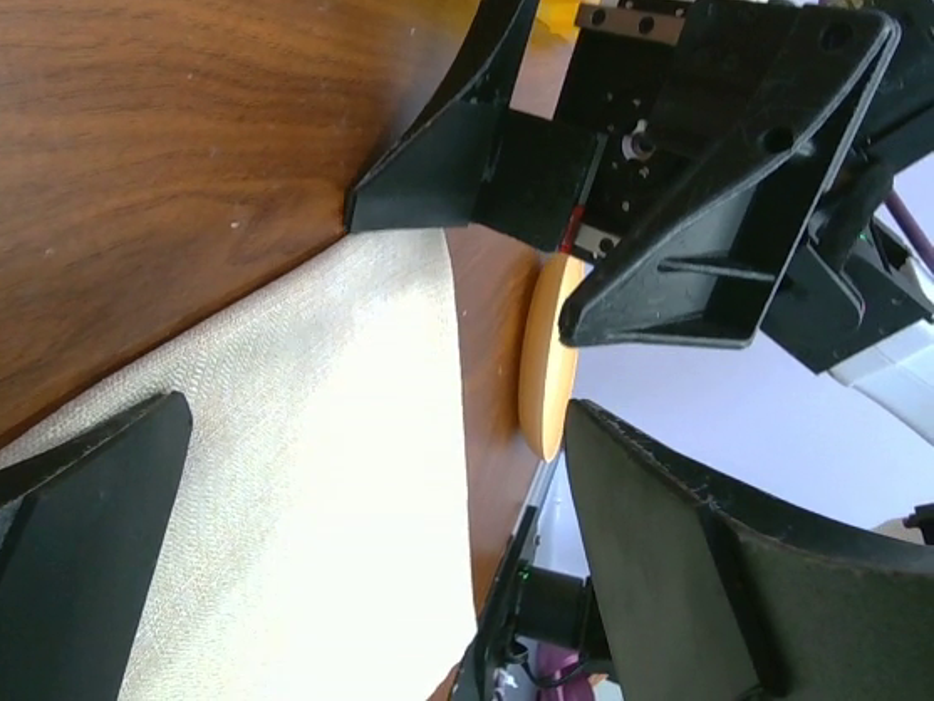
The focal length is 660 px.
Checking: how far is the cloth at pixel (314,579) from my camera right now in inches? Digits only.
8.9

